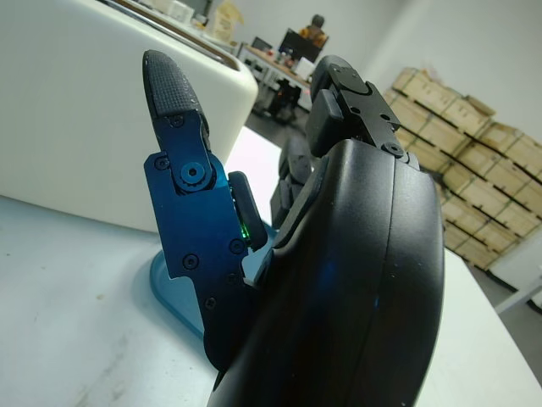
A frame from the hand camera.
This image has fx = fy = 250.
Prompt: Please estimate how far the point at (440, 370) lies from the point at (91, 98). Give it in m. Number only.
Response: 0.45

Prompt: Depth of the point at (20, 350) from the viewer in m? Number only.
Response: 0.14

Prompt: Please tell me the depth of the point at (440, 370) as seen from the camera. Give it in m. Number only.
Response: 0.30

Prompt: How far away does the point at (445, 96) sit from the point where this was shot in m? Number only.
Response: 2.88

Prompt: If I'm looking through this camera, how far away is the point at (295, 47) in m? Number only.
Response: 3.53

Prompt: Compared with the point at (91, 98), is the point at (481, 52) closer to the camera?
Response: No.

